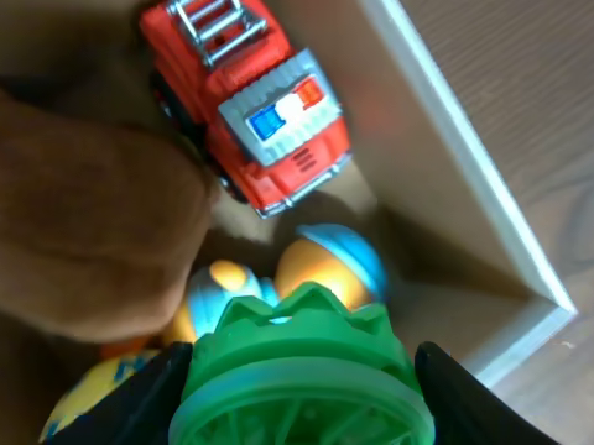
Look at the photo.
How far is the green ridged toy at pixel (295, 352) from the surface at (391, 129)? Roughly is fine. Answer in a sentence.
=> A string stretched from the green ridged toy at pixel (295, 352) to the surface at (391, 129) would measure 11 cm.
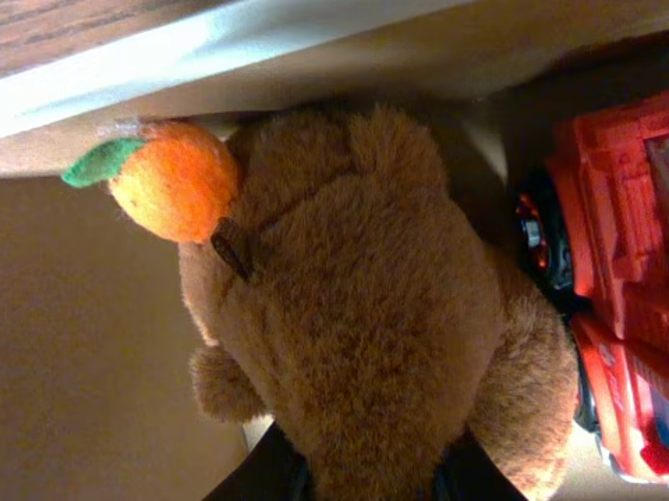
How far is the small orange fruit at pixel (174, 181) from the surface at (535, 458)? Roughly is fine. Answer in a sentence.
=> A string stretched from the small orange fruit at pixel (174, 181) to the surface at (535, 458) would measure 9 cm.
